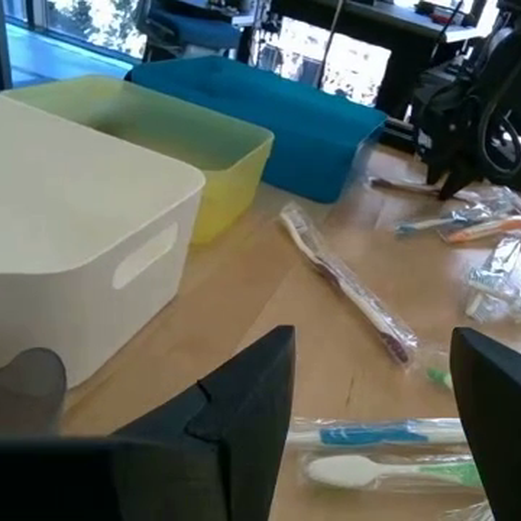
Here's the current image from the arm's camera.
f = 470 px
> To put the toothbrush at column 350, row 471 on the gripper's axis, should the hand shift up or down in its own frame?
Down
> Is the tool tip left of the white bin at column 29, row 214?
Nope
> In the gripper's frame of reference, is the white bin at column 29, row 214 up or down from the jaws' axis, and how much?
25mm down
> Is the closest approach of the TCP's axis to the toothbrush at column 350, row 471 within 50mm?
Nope
